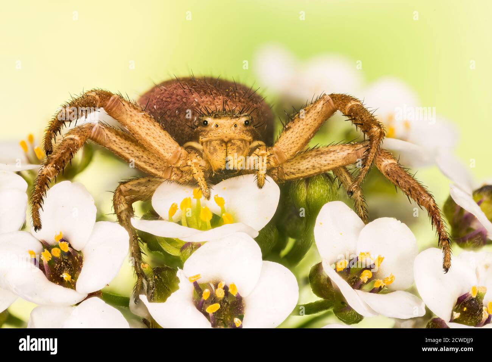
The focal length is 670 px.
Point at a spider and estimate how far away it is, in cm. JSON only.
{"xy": [220, 141], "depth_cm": 2.3}
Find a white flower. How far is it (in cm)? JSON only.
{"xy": [230, 286], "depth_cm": 2.0}
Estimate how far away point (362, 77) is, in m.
0.03
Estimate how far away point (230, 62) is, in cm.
2.6
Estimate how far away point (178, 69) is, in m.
0.03
